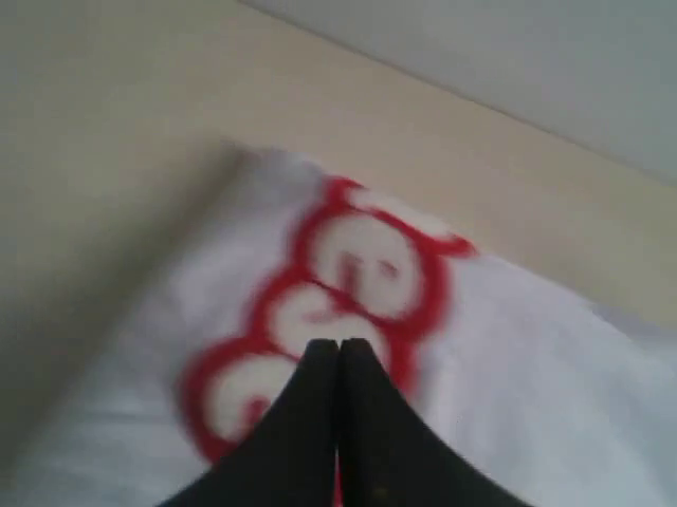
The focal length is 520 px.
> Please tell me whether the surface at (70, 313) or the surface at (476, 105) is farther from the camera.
the surface at (476, 105)
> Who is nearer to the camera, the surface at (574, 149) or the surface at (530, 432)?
The nearer one is the surface at (530, 432).
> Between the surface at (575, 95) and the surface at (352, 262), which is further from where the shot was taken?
the surface at (575, 95)
